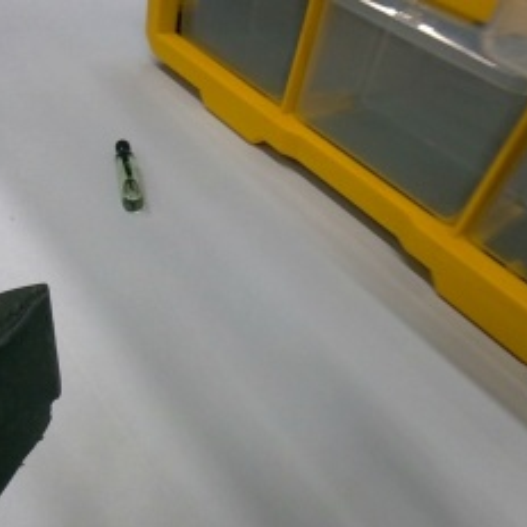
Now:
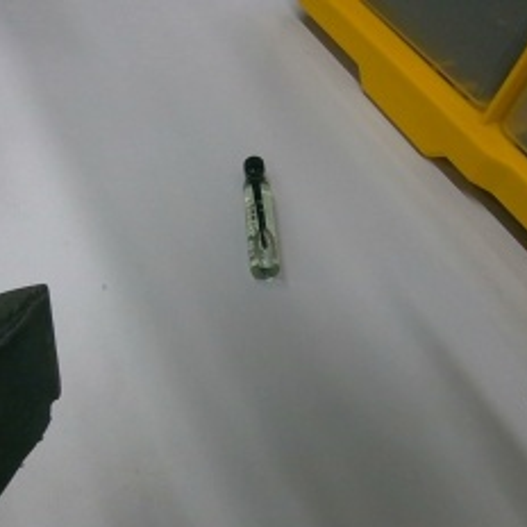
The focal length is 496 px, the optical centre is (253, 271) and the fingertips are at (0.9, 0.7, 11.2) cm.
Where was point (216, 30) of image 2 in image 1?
[90, 72]
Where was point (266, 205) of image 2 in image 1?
[132, 166]
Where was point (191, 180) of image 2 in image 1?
[75, 157]
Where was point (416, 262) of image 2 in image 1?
[247, 202]
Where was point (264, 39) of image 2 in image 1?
[128, 77]
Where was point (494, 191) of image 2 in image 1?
[296, 156]
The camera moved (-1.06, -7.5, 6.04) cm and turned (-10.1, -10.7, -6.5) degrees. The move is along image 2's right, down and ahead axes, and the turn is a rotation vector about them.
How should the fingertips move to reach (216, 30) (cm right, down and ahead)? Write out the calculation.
In image 1: (90, 72)
Lens distortion: small
With the camera's turn undone = (90, 72) rotated by (10.1, 10.7, 6.5) degrees = (207, -41)
Parallax in y = -41 - 30 = -71 px
Pixels from centre = -41 - 271 = -312 px
Depth = (focal length * move down - pixels from centre * move ahead) / parallax = (496 * (-7.5) - (-312) * 6.04) / (-71) = (-3720 - (-1884.48)) / (-71) = -1835.52 / (-71) = 25.9 cm
Right of the camera = (x - centre x) * depth / focal length = (216 - 253) * 25.9 / 496 = -1.9 cm
Down from the camera = (y - centre y) * depth / focal length = (30 - 271) * 25.9 / 496 = -12.6 cm
From the fingertips = (right, down, depth) - fingertips = (-1.9, -12.6, 25.9) - (0.9, 0.7, 11.2) = (-2.8, -13.3, 14.7) cm
If I closed now, would that point be between the fingertips? no
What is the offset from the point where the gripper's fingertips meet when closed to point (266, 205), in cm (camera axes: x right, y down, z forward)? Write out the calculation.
In image 1: (132, 166)
Lens distortion: small
With the camera's turn undone = (132, 166) rotated by (10.1, 10.7, 6.5) degrees = (241, 66)
Parallax in y = 66 - 205 = -139 px
Pixels from centre = 66 - 271 = -205 px
Depth = (focal length * move down - pixels from centre * move ahead) / parallax = (496 * (-7.5) - (-205) * 6.04) / (-139) = (-3720 - (-1238.2)) / (-139) = -2481.8 / (-139) = 17.9 cm
Right of the camera = (x - centre x) * depth / focal length = (266 - 253) * 17.9 / 496 = 0.5 cm
Down from the camera = (y - centre y) * depth / focal length = (205 - 271) * 17.9 / 496 = -2.4 cm
From the fingertips = (right, down, depth) - fingertips = (0.5, -2.4, 17.9) - (0.9, 0.7, 11.2) = (-0.4, -3.1, 6.7) cm
If I closed now, would that point be between the fingertips? no
